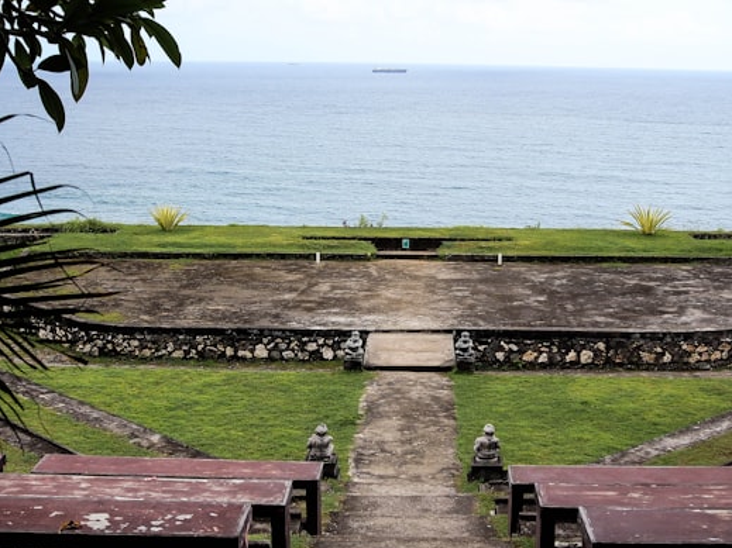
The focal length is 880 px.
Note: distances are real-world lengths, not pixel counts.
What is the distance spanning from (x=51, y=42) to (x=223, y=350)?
9493mm

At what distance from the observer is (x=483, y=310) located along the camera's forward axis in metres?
14.0

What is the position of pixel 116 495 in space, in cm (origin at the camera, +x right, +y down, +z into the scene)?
(-123, 109, 434)

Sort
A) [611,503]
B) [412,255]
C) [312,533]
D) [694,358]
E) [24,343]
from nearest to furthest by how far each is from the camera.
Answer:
[24,343] < [611,503] < [312,533] < [694,358] < [412,255]

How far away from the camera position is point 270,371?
11.8m

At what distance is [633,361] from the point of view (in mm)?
12152

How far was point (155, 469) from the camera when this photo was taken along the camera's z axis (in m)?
5.66

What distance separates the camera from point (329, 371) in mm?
11742

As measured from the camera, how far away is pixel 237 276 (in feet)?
54.5

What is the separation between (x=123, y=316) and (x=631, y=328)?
7.68 metres

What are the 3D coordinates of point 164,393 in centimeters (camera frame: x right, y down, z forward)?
(-243, 145, 1064)

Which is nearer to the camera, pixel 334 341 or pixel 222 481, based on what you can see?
pixel 222 481

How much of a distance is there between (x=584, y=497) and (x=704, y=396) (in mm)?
6712

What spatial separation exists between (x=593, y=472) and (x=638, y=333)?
6.60 meters

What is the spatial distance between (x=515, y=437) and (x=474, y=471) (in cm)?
134

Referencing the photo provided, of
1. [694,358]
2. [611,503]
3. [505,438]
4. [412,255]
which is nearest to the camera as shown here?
[611,503]

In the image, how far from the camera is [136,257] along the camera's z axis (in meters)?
18.1

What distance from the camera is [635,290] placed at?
15443 mm

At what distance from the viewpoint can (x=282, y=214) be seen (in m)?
52.6

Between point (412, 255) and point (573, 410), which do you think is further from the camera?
point (412, 255)

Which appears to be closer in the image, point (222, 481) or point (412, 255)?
point (222, 481)

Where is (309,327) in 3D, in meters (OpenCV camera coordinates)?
(-0.80, 0.77, 12.52)

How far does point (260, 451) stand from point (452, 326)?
5.00 m
